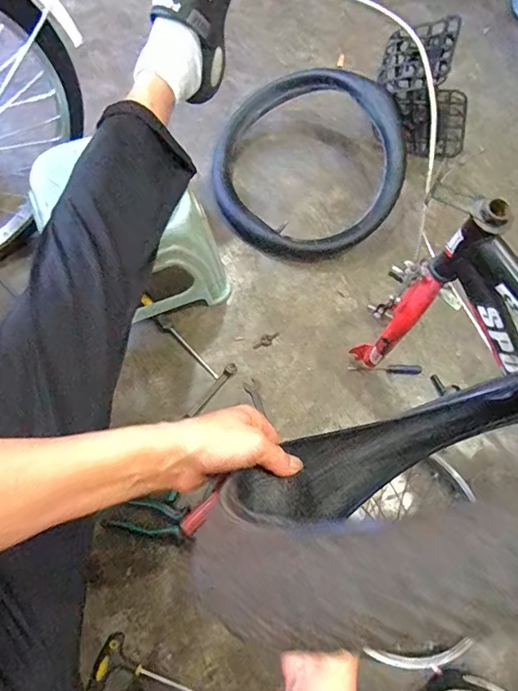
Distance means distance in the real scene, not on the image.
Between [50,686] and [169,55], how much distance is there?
766 millimetres

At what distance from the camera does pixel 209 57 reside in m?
0.738

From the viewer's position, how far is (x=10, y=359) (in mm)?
503

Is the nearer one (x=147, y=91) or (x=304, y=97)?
(x=147, y=91)

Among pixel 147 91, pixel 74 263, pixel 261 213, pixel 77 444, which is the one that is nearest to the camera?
pixel 77 444

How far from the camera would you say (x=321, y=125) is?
1059mm

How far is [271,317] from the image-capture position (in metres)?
0.890

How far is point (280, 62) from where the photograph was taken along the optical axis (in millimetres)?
1108

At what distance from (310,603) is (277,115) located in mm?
1038

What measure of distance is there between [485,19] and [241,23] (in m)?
0.600

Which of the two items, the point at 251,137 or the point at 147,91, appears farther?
the point at 251,137

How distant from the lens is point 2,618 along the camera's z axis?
38.6 centimetres

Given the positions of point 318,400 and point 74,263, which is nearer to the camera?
point 74,263

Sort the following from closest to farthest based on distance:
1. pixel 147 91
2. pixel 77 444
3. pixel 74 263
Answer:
pixel 77 444
pixel 74 263
pixel 147 91

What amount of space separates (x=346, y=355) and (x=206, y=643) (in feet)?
1.678

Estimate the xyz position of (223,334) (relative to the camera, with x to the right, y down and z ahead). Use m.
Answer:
(-0.065, -0.021, 0.875)

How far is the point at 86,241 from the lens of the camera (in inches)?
23.26

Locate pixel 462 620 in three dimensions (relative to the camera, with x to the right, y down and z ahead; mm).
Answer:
(72, 97, 167)

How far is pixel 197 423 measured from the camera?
0.405 meters

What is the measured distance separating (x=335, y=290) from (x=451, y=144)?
1.396 feet

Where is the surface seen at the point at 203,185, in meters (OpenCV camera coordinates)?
(-0.112, -0.323, 0.958)

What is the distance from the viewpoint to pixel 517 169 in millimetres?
998

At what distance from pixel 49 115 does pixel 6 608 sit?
0.675m
